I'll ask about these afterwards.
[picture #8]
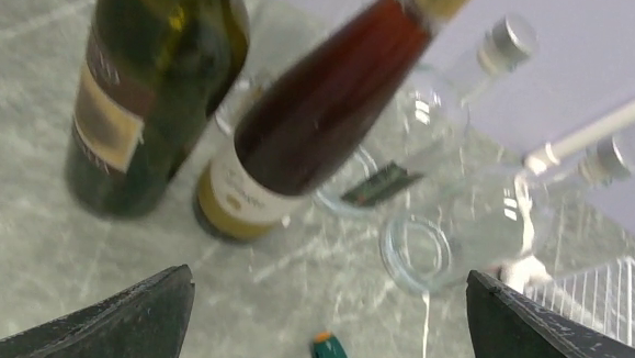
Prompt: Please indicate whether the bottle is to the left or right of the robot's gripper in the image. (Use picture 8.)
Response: left

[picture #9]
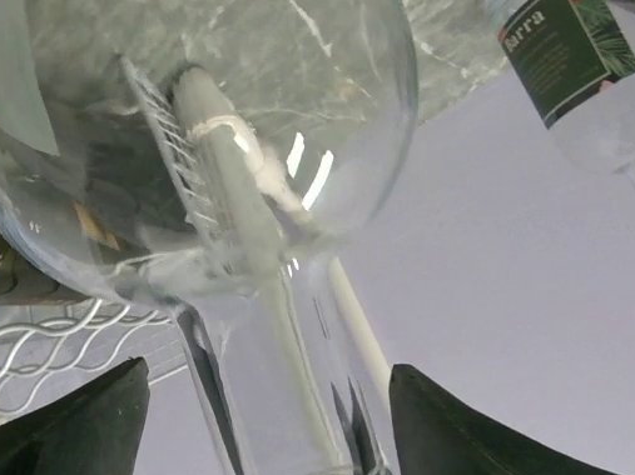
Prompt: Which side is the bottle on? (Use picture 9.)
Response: right

